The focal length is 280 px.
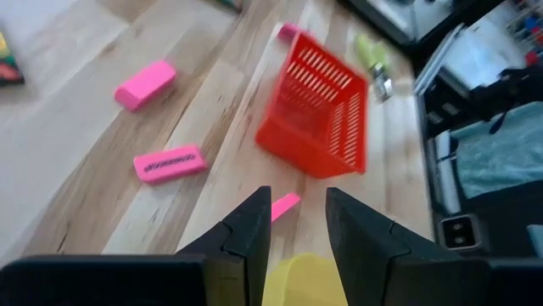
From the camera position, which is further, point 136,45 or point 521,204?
point 521,204

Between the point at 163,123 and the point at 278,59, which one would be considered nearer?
the point at 163,123

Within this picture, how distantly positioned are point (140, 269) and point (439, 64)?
746mm

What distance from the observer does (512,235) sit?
6.786ft

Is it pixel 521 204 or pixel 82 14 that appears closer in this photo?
pixel 82 14

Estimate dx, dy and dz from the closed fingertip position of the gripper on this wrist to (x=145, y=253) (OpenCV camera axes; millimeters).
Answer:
(-102, 52, 87)

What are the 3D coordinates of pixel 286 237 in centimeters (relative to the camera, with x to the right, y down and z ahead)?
(1.2, 8.0, 26.5)

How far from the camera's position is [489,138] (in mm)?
2605

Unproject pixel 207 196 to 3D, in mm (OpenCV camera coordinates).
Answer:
(-58, 36, 239)

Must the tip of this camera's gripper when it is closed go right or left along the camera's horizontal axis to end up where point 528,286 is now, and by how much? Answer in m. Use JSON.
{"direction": "right", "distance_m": 0.023}

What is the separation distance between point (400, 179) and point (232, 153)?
11.20 inches

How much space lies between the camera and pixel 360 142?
312 millimetres

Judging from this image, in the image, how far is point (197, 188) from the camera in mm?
239

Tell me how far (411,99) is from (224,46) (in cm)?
43.8

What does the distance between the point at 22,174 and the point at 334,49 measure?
1.551ft

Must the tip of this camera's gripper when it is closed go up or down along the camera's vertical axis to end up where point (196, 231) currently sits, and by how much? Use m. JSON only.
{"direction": "down", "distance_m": 0.043}

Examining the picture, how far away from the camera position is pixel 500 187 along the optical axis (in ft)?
7.568

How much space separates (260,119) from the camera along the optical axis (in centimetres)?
32.1

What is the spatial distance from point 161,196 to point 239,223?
0.167 metres

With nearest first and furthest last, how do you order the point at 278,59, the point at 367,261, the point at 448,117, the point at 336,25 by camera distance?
the point at 367,261 → the point at 278,59 → the point at 336,25 → the point at 448,117

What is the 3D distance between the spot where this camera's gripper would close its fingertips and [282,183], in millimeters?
184

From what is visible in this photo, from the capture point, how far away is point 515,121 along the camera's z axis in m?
2.437

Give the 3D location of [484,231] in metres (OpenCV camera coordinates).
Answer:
(0.288, 0.104, 0.370)

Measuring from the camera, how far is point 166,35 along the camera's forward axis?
0.300 m

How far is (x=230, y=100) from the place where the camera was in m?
0.309

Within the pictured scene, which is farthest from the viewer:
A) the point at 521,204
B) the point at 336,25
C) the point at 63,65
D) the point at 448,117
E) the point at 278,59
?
the point at 521,204

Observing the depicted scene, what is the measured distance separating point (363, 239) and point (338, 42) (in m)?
0.517
